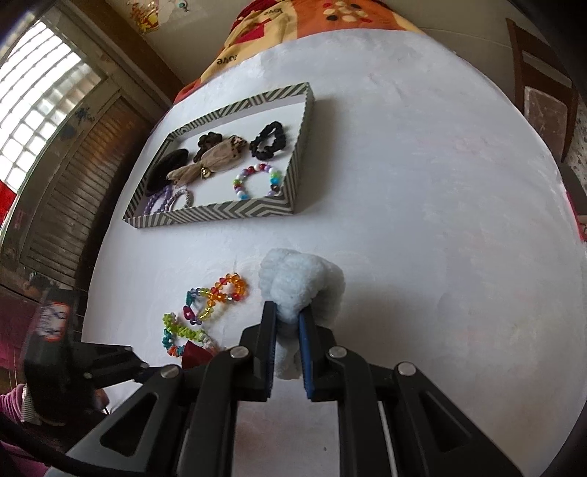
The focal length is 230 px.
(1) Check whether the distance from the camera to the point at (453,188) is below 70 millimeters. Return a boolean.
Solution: false
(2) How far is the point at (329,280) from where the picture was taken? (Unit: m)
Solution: 0.116
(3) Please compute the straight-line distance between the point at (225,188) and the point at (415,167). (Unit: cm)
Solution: 23.4
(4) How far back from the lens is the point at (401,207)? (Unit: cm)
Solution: 18.4
